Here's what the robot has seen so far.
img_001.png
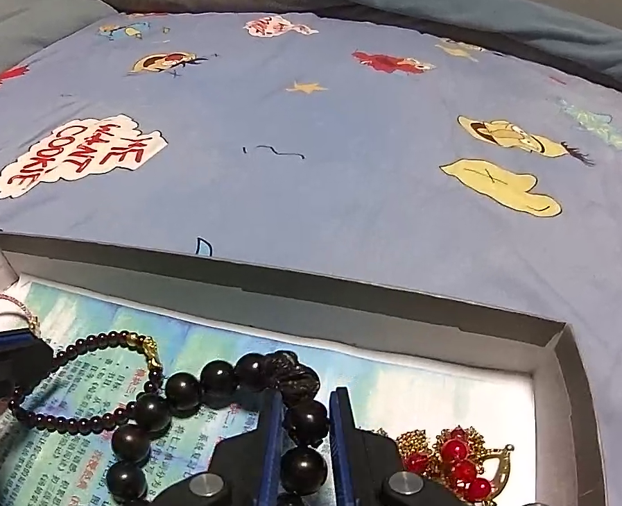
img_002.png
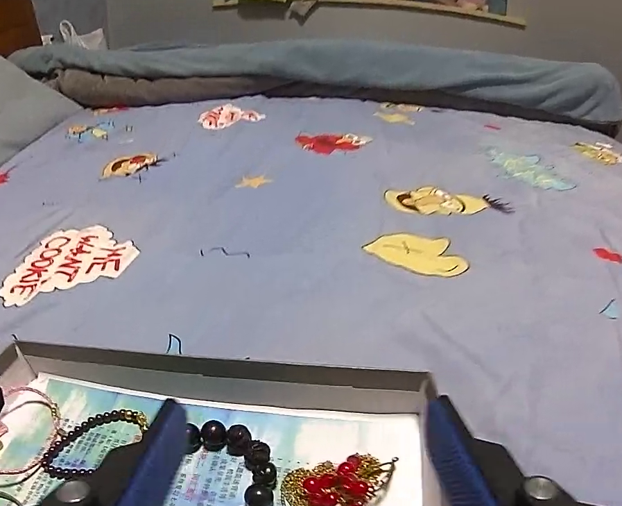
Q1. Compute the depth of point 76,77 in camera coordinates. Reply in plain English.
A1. It's about 42.4 inches away.

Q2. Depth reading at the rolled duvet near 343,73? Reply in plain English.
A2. About 41.2 inches.

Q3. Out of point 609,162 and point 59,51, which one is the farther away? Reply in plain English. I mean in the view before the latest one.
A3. Point 59,51 is further.

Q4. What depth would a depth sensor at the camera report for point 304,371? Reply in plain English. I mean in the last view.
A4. Point 304,371 sits about 9.0 inches away.

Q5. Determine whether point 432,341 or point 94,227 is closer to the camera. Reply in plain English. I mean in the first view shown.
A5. Point 432,341 sits closer.

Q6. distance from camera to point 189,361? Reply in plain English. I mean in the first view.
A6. About 6.7 inches from the camera.

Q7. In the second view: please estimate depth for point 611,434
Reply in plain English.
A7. Looks like 7.9 inches.

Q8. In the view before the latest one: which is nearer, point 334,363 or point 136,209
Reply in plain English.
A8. Point 334,363 is in front.

